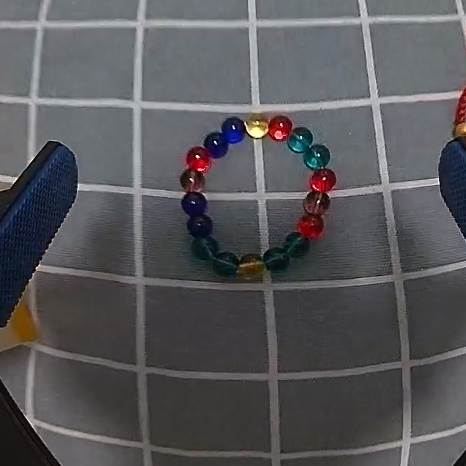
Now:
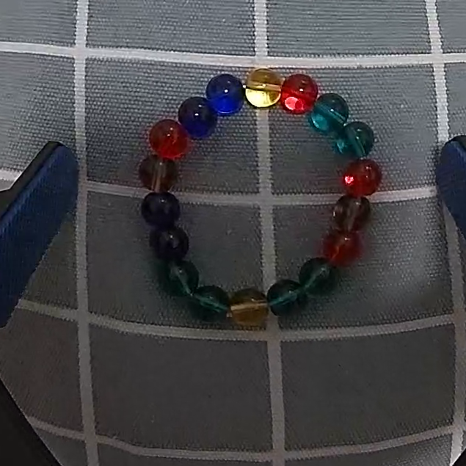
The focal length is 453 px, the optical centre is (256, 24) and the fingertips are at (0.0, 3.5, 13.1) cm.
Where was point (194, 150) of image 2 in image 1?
[214, 165]
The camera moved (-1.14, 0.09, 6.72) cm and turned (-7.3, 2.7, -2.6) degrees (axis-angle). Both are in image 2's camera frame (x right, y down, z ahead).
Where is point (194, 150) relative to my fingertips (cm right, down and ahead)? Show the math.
Match in image 1: (214, 165)
Lens distortion: too large to triangulate
Depth by eye ≈ 11.1 cm
Right of the camera = (x − centre x) × depth ÷ focal length = (194 − 256) × 11.1 ÷ 453 = -1.5 cm
Down from the camera = (y − centre y) × depth ÷ focal length = (150 − 24) × 11.1 ÷ 453 = 3.1 cm
From the fingertips = (right, down, depth) − fingertips = (-1.5, 3.1, 11.1) − (0.0, 3.5, 13.1) = (-1.5, -0.4, -2.0) cm
Between the fingers? yes
